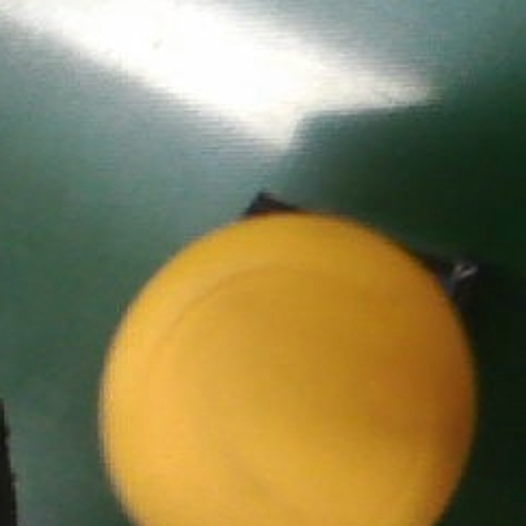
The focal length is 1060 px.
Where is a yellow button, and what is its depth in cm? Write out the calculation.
Location: (293, 408)
Edge pixels: (102, 406), (475, 406)
Apparent size = 475 − 102 = 373 px
Actual size ≈ 3.9 cm
Distance = focal length × actual size / apparent size = 1060 × 3.9 / 373 = 11.1 cm
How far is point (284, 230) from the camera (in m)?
0.115
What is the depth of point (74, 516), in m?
0.183
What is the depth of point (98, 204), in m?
0.182
